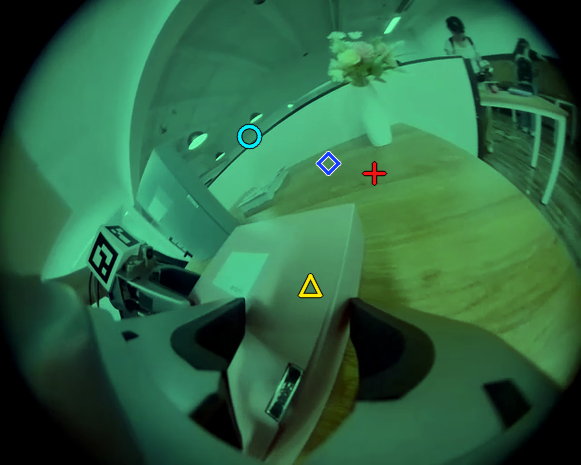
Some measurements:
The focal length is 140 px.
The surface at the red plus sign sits 25.5 centimetres from the camera.
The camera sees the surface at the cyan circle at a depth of 540.6 centimetres.
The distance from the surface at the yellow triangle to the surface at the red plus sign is 27.9 centimetres.
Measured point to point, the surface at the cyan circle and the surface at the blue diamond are 684.1 centimetres apart.
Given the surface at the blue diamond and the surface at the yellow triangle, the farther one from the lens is the surface at the blue diamond.
